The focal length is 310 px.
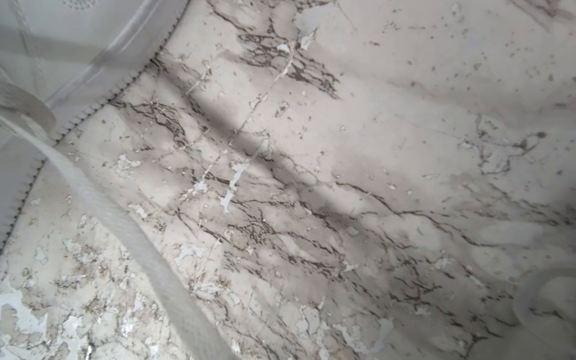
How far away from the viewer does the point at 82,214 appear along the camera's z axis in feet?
0.55

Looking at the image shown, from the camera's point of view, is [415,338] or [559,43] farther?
[559,43]

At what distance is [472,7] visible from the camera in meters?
0.19

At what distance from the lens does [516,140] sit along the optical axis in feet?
0.57

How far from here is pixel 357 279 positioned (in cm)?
15.8

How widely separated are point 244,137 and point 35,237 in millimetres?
133

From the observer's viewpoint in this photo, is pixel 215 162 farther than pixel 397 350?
Yes

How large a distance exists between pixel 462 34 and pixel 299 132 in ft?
0.35

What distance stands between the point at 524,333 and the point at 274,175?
0.14 meters

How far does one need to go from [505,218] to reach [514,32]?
0.325 ft

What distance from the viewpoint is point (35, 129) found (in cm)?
12.8

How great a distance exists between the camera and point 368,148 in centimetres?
17.5

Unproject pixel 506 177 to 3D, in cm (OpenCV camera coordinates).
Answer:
(11.3, 0.0, 17.0)

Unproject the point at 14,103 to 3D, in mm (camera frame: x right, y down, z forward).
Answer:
(-108, -28, 116)

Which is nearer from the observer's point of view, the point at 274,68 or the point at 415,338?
the point at 415,338

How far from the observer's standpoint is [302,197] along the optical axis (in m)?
0.17

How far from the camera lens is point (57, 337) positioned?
0.15m
